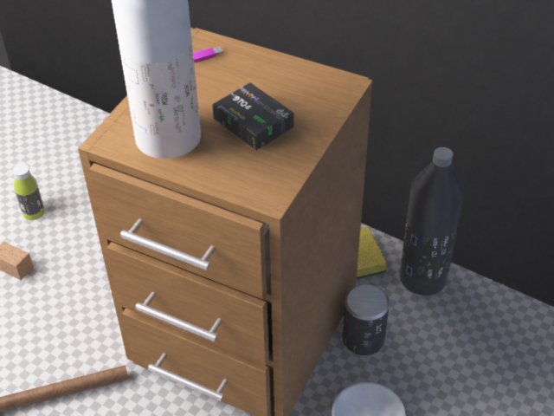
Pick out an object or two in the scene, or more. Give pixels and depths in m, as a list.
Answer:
- bottle (431, 225): 1.517 m
- USB stick (207, 54): 1.335 m

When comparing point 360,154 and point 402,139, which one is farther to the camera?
point 402,139

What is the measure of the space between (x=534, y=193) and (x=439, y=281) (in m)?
0.393

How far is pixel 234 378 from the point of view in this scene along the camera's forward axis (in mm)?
1414

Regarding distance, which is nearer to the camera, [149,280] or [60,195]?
[149,280]

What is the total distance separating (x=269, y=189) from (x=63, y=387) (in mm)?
583

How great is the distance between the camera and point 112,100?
2513mm

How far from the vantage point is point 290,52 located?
79.42 inches

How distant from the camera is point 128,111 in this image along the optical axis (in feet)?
4.132

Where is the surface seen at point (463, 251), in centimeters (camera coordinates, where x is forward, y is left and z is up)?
(212.4, -43.5, -10.2)

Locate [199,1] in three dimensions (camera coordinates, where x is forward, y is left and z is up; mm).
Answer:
(2072, 176, 470)

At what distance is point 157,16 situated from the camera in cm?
103.4

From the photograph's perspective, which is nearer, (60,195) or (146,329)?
(146,329)

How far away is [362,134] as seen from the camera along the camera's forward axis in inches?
52.89

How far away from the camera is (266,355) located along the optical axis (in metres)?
1.333

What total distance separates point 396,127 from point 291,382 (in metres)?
0.755

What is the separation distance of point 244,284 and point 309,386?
1.212 ft

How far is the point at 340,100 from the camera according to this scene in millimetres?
1270
